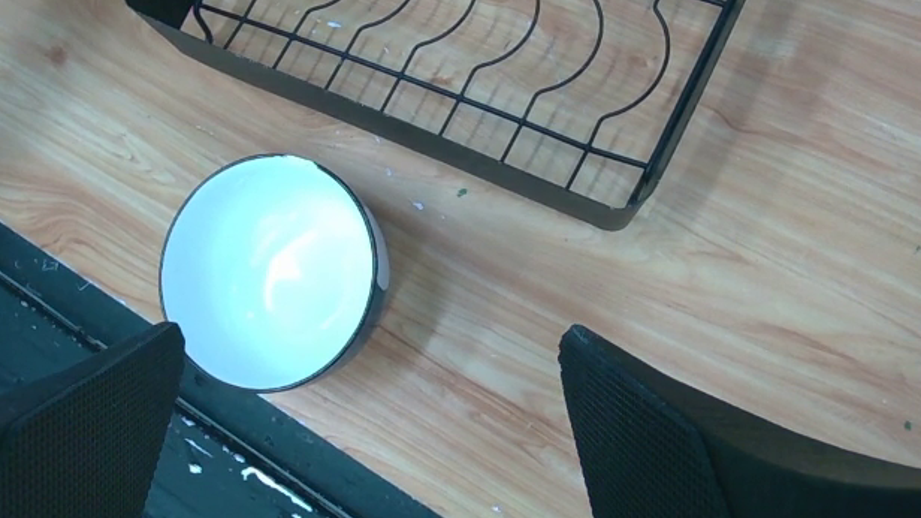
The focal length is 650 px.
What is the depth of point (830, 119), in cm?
31.7
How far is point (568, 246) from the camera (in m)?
0.34
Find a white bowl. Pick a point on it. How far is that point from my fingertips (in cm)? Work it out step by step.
Where the fingertips would meet: pixel (369, 338), depth: about 14.9 cm
White bowl: pixel (275, 253), depth: about 35.1 cm
Ahead = object depth - fingertip depth = 35.1 - 14.9 = 20.2 cm
Right of the fingertips: about -5.9 cm
Down from the fingertips: about -2.0 cm
Distance = sqrt(ahead^2 + right^2 + down^2) = sqrt(20.2^2 + (-5.9)^2 + (-2.0)^2) = 21.1 cm
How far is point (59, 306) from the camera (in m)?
0.41
